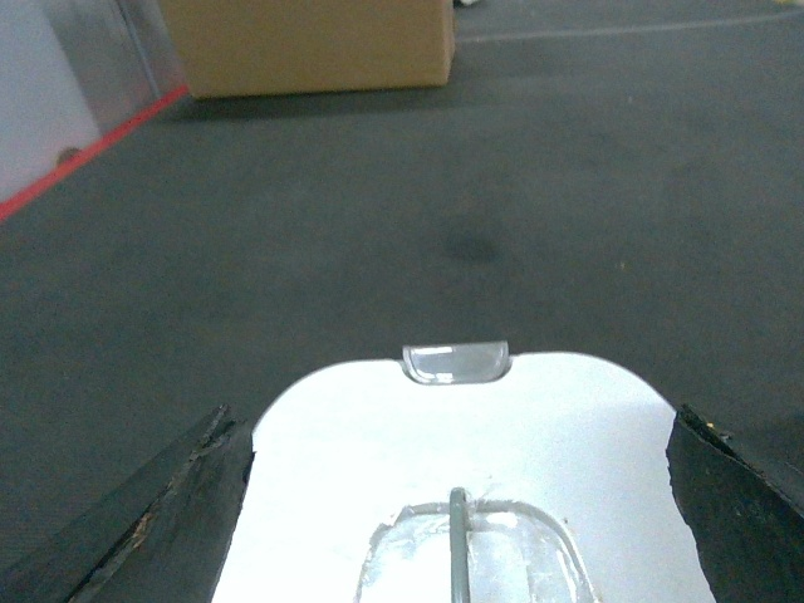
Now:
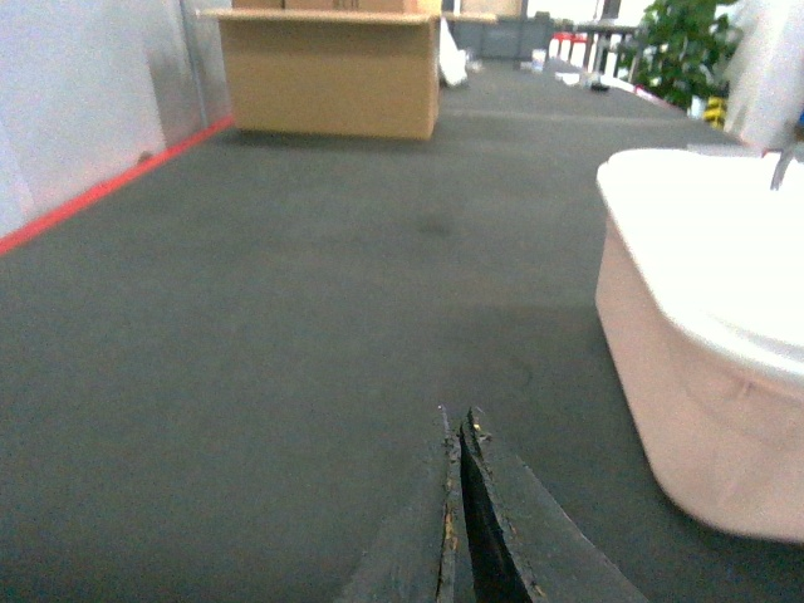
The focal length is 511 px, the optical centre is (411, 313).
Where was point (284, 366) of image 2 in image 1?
out of view
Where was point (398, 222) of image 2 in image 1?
[413, 238]
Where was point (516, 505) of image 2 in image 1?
on the gripper
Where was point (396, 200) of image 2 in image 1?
[407, 193]
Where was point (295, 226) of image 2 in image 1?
[253, 262]
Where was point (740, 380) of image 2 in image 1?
out of view
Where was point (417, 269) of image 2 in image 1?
[451, 344]
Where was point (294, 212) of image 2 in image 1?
[254, 234]
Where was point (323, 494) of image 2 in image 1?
out of view
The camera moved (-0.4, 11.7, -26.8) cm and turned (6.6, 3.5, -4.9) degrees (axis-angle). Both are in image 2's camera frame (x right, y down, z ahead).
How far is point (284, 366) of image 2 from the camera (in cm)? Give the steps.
In image 1: out of view, so can't triangulate
Depth by eye ≈ 45.2 cm
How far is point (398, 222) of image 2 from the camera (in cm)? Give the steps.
In image 1: (413, 238)
Lens distortion: small
Without the rotation = (413, 238) rotated by (-6.6, -3.5, 4.9) degrees = (386, 296)
Disparity in y = 296 - 222 = 74 px
Pixels from centre = 296 - 313 = -17 px
Depth = (focal length * move down - pixels from centre * move ahead) / disparity = (511 * 11.7 - (-17) * (-26.8)) / 74 = (5978.7 - 455.6) / 74 = 5523.1 / 74 = 74.6 cm
